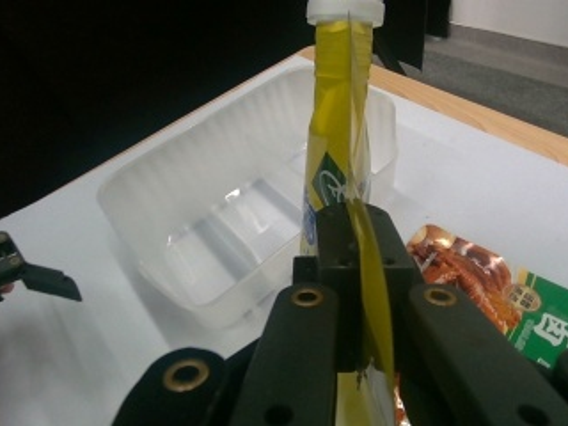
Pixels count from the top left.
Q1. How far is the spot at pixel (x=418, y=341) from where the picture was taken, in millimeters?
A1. Estimated at 63 mm.

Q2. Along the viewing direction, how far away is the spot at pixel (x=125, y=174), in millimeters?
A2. It's about 344 mm away.

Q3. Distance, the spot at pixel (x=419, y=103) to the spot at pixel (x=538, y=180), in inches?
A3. approx 7.6 in

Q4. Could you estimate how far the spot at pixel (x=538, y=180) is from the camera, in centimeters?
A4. It's roughly 33.6 cm from the lens.

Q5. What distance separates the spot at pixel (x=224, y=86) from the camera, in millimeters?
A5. 1484 mm or so.

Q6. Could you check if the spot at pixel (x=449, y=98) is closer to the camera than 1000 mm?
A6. Yep.

